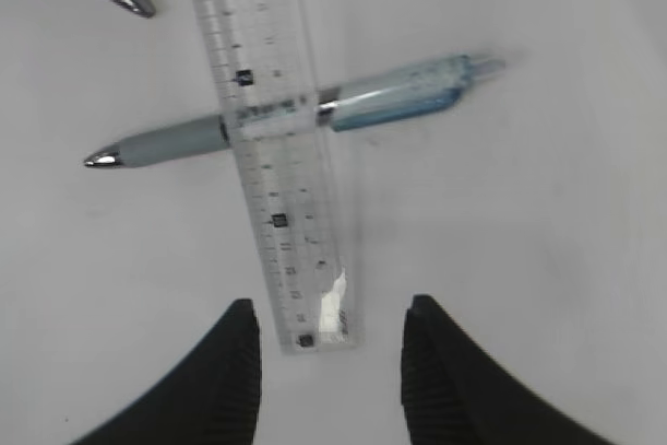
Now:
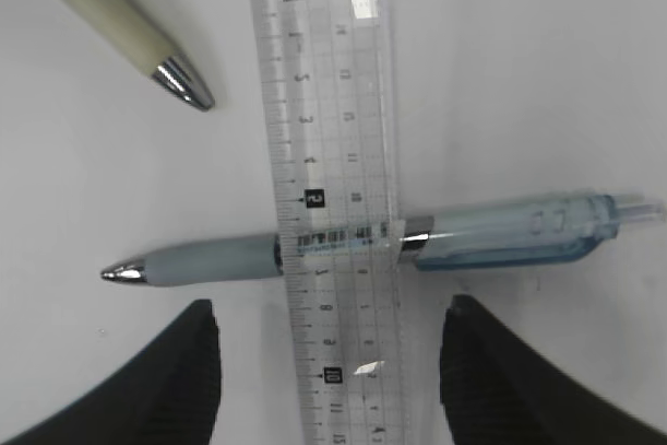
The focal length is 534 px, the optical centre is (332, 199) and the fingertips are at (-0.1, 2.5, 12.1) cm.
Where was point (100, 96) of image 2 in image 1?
[60, 15]
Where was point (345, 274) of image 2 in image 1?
[277, 137]
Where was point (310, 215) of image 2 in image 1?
[243, 92]
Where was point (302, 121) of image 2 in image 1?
[226, 14]
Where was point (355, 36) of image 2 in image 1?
out of view
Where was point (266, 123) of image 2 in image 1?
[198, 18]
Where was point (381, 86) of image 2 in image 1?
out of view
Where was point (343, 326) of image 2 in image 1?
[282, 180]
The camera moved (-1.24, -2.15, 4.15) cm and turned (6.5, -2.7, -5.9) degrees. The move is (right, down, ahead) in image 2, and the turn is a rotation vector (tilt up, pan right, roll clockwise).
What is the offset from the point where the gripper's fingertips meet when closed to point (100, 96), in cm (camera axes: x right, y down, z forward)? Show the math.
Match in image 1: (60, 15)
Lens distortion: small
Without the rotation = (60, 15) rotated by (-6.5, 2.7, 5.9) degrees = (115, 60)
Disparity in y = 60 - 96 = -36 px
Pixels from centre = 60 - 199 = -139 px
Depth = (focal length * move down - pixels from centre * move ahead) / disparity = (534 * (-2.15) - (-139) * 4.15) / (-36) = (-1148.1 - (-576.85)) / (-36) = -571.25 / (-36) = 15.9 cm
Right of the camera = (x - centre x) * depth / focal length = (100 - 332) * 15.9 / 534 = -6.9 cm
Down from the camera = (y - centre y) * depth / focal length = (96 - 199) * 15.9 / 534 = -3.1 cm
Offset = (right, down, depth) - fingertips = (-6.9, -3.1, 15.9) - (-0.1, 2.5, 12.1) = (-6.8, -5.6, 3.8) cm
Between the fingers? no
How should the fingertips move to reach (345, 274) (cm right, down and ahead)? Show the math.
Match in image 1: (277, 137)
Lens distortion: small
Without the rotation = (277, 137) rotated by (-6.5, 2.7, 5.9) degrees = (306, 194)
Disparity in y = 194 - 274 = -80 px
Pixels from centre = 194 - 199 = -5 px
Depth = (focal length * move down - pixels from centre * move ahead) / disparity = (534 * (-2.15) - (-5) * 4.15) / (-80) = (-1148.1 - (-20.75)) / (-80) = -1127.35 / (-80) = 14.1 cm
Right of the camera = (x - centre x) * depth / focal length = (345 - 332) * 14.1 / 534 = 0.3 cm
Down from the camera = (y - centre y) * depth / focal length = (274 - 199) * 14.1 / 534 = 2.0 cm
Offset = (right, down, depth) - fingertips = (0.3, 2.0, 14.1) - (-0.1, 2.5, 12.1) = (0.4, -0.5, 2.0) cm
Between the fingers? no
